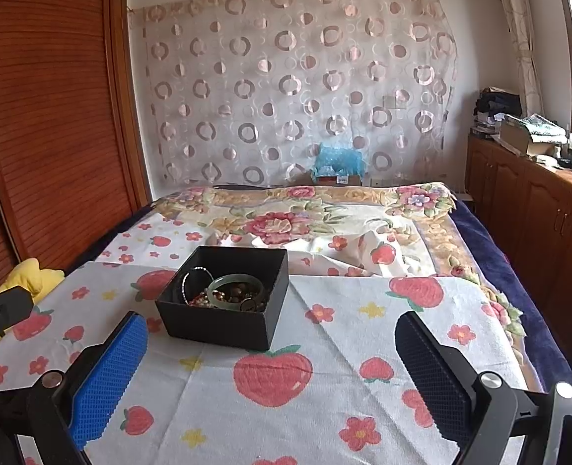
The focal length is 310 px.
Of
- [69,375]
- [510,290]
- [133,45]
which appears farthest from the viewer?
[133,45]

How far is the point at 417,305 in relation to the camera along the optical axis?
1.167ft

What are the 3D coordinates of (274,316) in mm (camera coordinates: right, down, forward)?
(-12, 94, 335)

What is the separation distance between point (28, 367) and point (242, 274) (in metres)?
0.33

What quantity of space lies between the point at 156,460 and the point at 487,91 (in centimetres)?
234.6

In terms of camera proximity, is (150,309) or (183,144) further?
(183,144)

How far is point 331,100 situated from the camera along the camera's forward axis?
1.95 m

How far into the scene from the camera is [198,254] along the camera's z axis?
413 mm

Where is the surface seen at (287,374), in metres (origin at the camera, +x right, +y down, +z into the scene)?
(0.002, 0.141, 0.282)

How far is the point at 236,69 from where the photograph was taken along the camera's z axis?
1.89 meters

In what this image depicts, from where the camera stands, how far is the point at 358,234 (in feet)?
3.41

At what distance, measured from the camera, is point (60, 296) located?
0.41 m

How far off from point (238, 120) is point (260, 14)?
0.80 m

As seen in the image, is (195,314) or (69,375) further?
(195,314)

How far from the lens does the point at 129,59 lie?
1852mm

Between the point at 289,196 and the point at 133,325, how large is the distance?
1.38m

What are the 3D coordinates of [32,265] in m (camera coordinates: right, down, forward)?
(-0.618, 0.083, 0.553)

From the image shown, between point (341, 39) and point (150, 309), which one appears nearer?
point (150, 309)

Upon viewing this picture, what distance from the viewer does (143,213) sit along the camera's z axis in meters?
1.29

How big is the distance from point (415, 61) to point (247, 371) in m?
2.12

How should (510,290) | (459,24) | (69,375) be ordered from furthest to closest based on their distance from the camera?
(459,24) → (510,290) → (69,375)

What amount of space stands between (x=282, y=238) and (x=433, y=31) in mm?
1787

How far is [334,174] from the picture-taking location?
2022 mm
